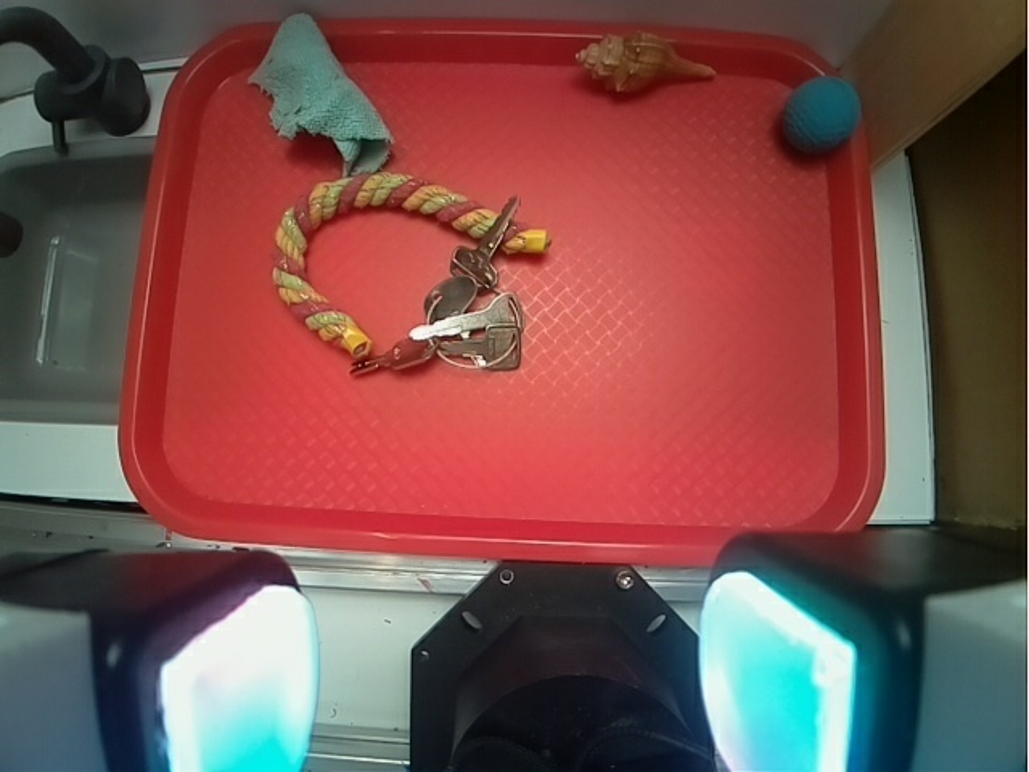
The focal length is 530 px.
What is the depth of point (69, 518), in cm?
30.9
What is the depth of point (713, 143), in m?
0.302
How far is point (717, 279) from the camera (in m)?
0.294
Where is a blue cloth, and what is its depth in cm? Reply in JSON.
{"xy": [322, 89], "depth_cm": 28.4}
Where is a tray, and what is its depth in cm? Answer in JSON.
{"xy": [643, 417], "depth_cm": 28.7}
